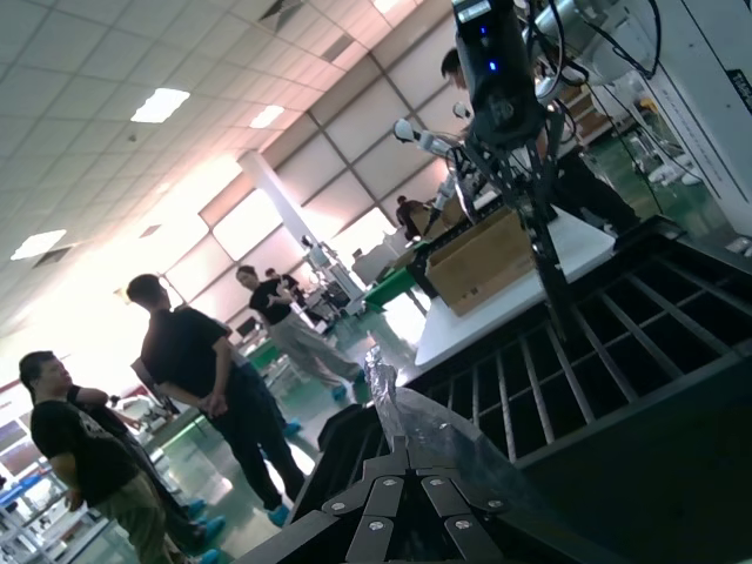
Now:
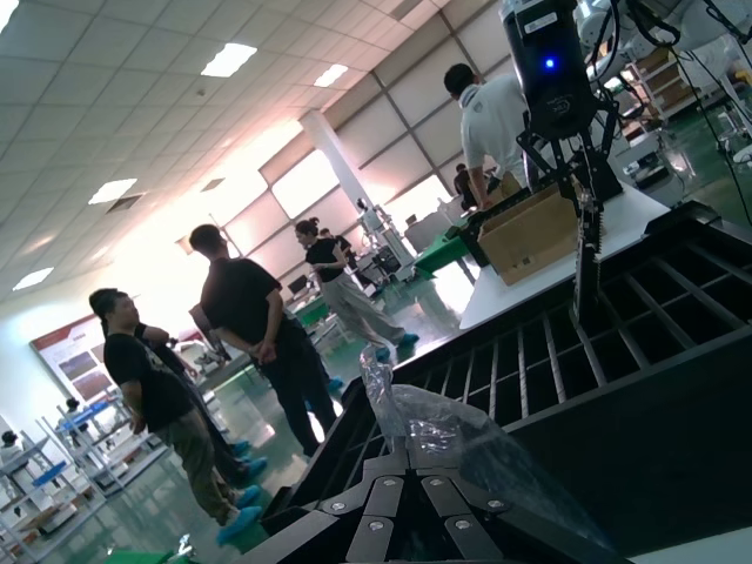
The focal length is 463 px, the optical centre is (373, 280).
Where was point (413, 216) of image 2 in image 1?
[358, 250]
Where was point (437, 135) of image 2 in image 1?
[376, 169]
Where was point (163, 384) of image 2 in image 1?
[101, 452]
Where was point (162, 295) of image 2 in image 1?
[100, 351]
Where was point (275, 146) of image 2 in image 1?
[214, 188]
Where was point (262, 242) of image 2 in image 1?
[206, 286]
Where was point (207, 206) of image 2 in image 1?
[145, 252]
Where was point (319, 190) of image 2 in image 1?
[262, 230]
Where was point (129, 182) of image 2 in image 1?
[57, 234]
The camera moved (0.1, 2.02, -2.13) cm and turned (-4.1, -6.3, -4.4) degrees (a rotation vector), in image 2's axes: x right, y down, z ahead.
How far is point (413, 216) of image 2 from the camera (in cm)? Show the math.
Match in image 1: (358, 250)
Lens distortion: small
Corrected for the turn = (358, 250) rotated by (4.1, 6.3, 4.4) degrees = (413, 217)
Shift in y = 217 - 216 = 1 px, too small to triangulate
Estimated depth ≈ 712.4 cm
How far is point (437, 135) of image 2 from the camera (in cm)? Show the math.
Match in image 1: (376, 169)
Lens distortion: small
Corrected for the turn = (376, 169) rotated by (4.1, 6.3, 4.4) degrees = (438, 135)
Shift in x = 438 - 437 = 1 px, too small to triangulate
Estimated depth ≈ 686.8 cm
